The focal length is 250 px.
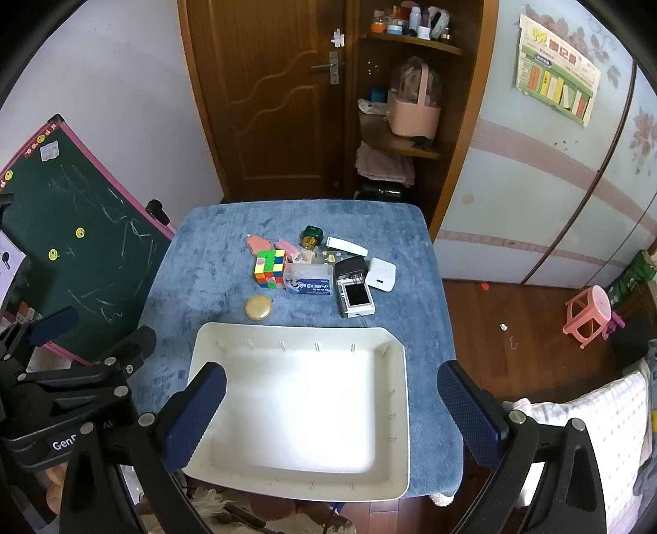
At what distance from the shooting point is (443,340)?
425mm

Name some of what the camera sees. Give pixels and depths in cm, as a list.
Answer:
- white tray [400,370]: 33.1 cm
- cube [270,268]: 45.2 cm

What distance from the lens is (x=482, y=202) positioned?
0.833 meters

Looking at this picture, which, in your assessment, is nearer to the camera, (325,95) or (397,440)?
(397,440)

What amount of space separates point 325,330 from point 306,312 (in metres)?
0.112

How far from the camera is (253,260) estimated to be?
530 mm

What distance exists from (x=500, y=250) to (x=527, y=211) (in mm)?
275

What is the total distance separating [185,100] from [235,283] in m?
1.214

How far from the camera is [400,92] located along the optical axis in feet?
2.242

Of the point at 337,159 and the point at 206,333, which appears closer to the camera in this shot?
the point at 206,333

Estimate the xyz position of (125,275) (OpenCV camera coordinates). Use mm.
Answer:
(-582, -43, 538)

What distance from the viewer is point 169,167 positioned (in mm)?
964

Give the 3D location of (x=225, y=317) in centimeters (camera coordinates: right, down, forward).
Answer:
(-20.6, 5.2, 45.8)

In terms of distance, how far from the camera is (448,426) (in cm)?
34.1

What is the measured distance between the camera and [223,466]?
0.310 meters

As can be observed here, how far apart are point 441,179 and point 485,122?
0.279 metres

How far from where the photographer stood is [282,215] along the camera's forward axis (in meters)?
0.605

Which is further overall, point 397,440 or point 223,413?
point 223,413
